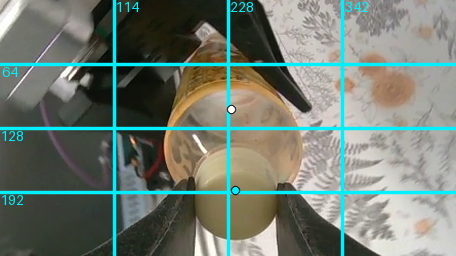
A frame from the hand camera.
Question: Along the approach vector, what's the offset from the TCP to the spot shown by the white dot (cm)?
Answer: ~3.7 centimetres

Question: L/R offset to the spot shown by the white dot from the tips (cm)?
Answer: Left 0.3 centimetres

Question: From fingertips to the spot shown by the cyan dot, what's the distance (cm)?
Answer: ~1.3 centimetres

